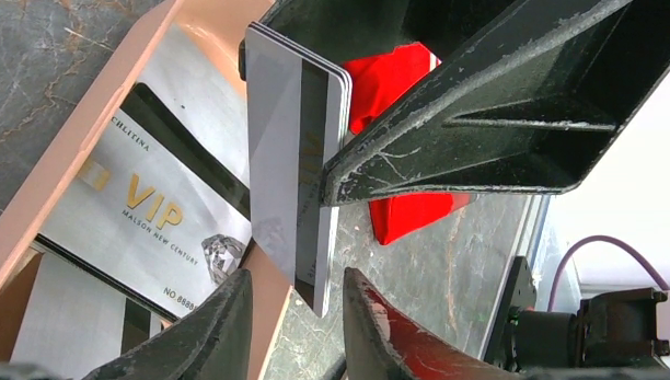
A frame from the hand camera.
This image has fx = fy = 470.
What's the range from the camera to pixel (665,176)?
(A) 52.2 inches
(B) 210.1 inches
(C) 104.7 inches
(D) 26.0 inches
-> (D) 26.0 inches
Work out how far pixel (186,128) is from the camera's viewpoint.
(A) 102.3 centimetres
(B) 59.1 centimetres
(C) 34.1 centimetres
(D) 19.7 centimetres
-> (D) 19.7 centimetres
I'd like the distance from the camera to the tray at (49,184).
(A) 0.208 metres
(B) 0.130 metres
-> (B) 0.130 metres
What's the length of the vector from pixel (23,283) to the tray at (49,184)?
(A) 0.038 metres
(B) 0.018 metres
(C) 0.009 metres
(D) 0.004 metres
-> (A) 0.038 metres
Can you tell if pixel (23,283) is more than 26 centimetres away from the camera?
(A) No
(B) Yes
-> (A) No
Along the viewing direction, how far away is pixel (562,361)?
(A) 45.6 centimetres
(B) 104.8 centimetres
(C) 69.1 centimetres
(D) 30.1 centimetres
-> (A) 45.6 centimetres
